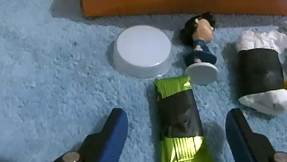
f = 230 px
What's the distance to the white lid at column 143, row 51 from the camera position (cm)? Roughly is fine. I'd say 14 centimetres.
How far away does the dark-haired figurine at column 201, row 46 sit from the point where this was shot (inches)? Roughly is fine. I'd estimate 6 inches.
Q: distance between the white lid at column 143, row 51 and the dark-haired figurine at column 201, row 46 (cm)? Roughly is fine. Roughly 4 centimetres.
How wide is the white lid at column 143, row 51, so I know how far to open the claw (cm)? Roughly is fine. 4 centimetres
